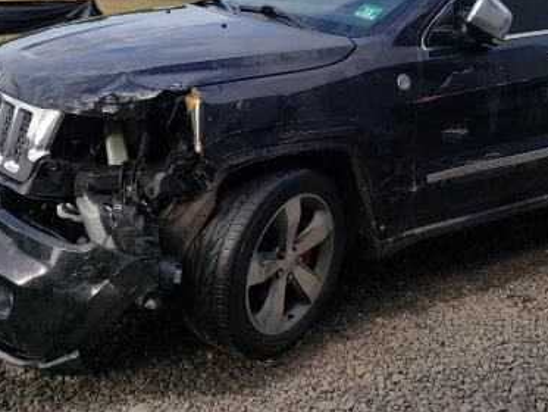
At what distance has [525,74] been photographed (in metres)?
3.87

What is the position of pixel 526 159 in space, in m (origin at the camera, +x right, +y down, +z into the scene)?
(1.32, -0.24, 4.03)

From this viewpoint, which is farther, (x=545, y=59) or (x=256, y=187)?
(x=545, y=59)

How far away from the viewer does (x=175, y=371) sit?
3422mm

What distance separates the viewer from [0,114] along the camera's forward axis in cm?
333

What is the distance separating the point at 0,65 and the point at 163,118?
89 centimetres

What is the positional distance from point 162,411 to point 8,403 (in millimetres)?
597

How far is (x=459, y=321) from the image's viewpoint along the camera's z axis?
3.87 meters

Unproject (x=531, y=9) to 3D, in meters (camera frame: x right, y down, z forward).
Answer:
(1.34, -1.02, 3.97)

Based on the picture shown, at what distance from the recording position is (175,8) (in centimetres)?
434

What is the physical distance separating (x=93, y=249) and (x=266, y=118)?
2.64ft

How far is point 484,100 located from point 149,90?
169cm

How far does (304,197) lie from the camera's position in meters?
3.32

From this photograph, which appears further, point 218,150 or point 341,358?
point 341,358

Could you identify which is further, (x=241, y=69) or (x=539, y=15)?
(x=539, y=15)

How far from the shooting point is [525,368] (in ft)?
11.4

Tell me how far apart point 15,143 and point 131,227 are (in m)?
0.60

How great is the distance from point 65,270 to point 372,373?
1.36 meters

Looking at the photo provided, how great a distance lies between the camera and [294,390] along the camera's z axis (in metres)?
3.31

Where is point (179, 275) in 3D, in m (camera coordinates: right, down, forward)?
(-0.35, 0.26, 3.05)

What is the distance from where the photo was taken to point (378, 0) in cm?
372
